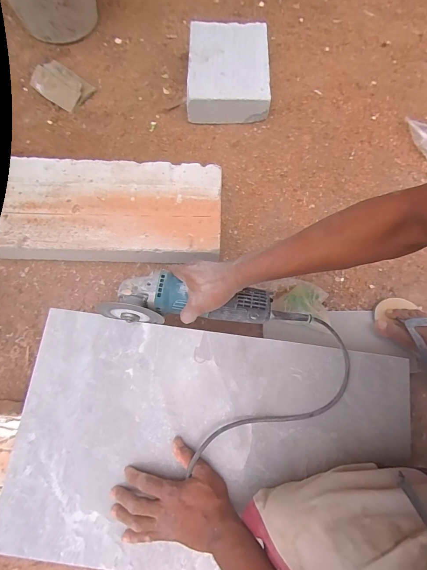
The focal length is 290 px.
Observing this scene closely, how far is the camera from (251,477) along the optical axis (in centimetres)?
43.8

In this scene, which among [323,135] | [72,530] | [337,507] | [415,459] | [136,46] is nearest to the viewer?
[337,507]

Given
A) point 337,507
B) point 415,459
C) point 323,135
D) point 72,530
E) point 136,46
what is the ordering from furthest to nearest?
point 136,46 > point 323,135 > point 415,459 > point 72,530 > point 337,507

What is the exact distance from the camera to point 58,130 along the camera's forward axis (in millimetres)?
710

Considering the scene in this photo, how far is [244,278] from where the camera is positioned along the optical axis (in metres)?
0.40

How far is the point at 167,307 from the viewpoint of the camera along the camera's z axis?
1.492 feet

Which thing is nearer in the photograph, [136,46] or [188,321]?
[188,321]

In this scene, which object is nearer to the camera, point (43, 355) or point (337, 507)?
point (337, 507)

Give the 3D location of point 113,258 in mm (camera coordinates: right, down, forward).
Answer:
(-204, -55, 602)

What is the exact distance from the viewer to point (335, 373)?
1.555 ft

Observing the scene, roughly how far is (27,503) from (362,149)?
0.94 metres

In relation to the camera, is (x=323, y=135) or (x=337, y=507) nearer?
(x=337, y=507)

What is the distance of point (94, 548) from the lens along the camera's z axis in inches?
16.28

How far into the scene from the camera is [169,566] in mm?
413

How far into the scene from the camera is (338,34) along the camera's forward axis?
0.84 metres

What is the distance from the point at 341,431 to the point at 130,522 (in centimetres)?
32.9

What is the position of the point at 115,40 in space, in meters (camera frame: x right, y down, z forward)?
(-0.273, -0.685, 0.817)

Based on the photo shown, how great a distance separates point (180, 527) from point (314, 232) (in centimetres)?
42.6

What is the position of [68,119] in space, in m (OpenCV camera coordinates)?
(-0.357, -0.408, 0.721)

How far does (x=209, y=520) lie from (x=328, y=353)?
11.52 inches

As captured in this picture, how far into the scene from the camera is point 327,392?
466 mm

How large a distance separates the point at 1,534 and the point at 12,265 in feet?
1.49

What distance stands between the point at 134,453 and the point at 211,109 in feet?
2.40
